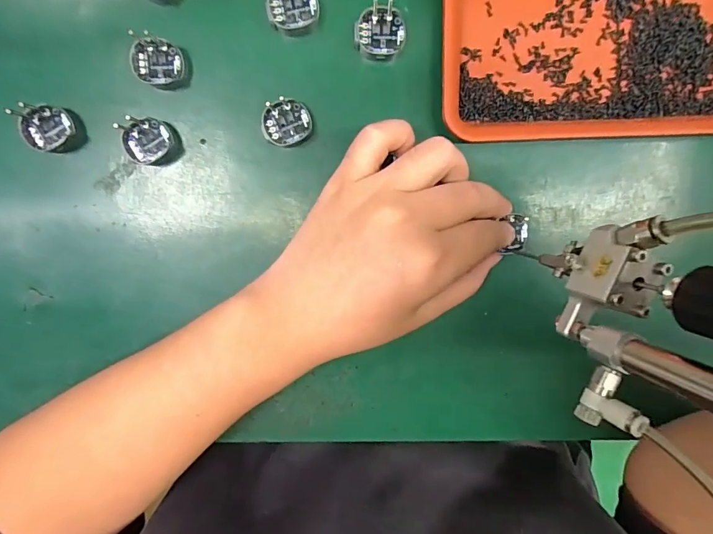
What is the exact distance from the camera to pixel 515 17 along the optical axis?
0.237 metres

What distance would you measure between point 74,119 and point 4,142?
0.051 meters

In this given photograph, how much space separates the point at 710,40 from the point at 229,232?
11.90 inches

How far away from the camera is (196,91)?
0.249m

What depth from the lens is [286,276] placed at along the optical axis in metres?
0.214

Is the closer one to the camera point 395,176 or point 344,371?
point 395,176

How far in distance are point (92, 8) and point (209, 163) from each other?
10.9cm

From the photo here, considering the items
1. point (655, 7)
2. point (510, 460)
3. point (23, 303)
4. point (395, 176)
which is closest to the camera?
point (395, 176)

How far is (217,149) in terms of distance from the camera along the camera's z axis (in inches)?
10.05

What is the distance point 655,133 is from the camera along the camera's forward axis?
0.242 m

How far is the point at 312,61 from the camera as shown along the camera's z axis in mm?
248

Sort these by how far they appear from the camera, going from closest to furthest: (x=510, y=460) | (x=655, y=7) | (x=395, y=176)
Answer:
(x=395, y=176) < (x=655, y=7) < (x=510, y=460)

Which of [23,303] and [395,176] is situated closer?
[395,176]

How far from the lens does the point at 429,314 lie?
23.0cm

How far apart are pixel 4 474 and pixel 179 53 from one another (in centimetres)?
24.8

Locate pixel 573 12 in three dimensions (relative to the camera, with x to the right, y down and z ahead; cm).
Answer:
(12.3, -14.4, 23.6)

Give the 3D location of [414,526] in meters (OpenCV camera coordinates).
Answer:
(0.034, 0.151, 0.242)

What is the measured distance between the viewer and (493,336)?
0.270 metres

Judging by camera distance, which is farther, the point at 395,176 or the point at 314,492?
the point at 314,492

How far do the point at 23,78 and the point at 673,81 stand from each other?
0.382 meters

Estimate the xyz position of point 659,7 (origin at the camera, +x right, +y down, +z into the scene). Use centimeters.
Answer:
(17.1, -14.6, 23.4)

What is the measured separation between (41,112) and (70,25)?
5.7 cm

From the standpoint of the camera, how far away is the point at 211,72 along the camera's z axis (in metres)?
0.247
